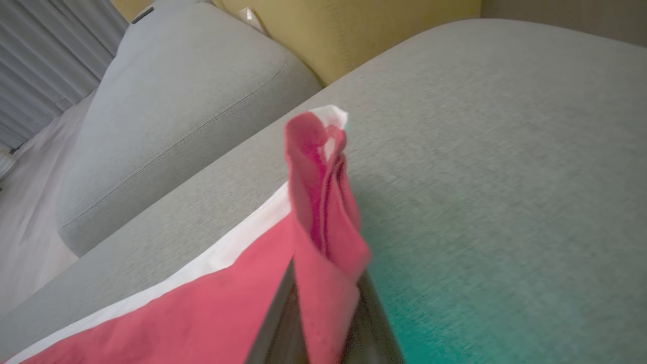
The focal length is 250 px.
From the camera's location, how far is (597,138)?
130 mm

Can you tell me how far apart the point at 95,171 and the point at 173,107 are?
0.569ft

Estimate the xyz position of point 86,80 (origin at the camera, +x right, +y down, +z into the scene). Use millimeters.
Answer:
(-2630, -1346, 2621)

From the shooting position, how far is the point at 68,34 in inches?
91.62

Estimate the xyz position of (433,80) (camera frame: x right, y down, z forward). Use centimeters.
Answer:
(9.2, -10.3, 20.8)

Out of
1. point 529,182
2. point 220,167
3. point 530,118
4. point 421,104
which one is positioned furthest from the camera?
point 220,167

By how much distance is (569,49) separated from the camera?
18.2 centimetres

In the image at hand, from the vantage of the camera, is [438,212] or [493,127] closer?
[438,212]

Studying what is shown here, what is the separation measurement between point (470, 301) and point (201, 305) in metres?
0.143

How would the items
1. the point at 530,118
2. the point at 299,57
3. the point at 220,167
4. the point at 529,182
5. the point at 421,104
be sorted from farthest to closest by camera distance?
the point at 299,57
the point at 220,167
the point at 421,104
the point at 530,118
the point at 529,182

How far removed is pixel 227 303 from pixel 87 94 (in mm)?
3882

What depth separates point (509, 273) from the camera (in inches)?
4.34

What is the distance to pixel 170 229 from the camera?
21.6 centimetres

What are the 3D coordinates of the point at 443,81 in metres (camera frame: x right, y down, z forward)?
(0.098, -0.099, 0.202)

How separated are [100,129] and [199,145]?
265mm

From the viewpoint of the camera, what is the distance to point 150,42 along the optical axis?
0.787m

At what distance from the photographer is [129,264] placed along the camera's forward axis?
0.209 metres

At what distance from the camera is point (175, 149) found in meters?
0.407

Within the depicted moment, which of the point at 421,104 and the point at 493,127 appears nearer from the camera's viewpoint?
the point at 493,127

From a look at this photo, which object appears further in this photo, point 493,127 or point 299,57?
point 299,57

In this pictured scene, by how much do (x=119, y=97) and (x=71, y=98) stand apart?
10.784ft

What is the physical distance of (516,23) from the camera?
0.235m

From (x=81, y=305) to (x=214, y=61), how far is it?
0.465 m
